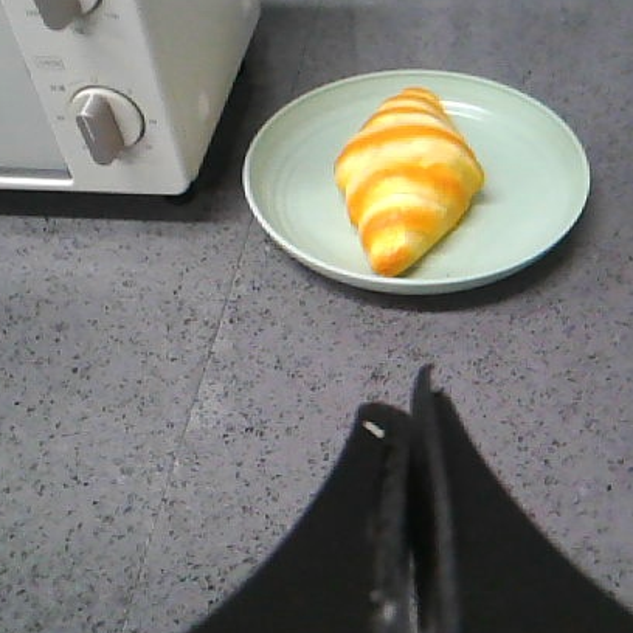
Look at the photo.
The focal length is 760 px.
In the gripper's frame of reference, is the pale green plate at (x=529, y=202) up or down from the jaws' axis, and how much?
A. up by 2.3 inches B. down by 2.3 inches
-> B.
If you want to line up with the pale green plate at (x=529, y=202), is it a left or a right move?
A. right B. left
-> A.
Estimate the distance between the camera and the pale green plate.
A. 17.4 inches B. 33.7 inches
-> A.
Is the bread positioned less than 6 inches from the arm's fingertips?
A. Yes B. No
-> B.
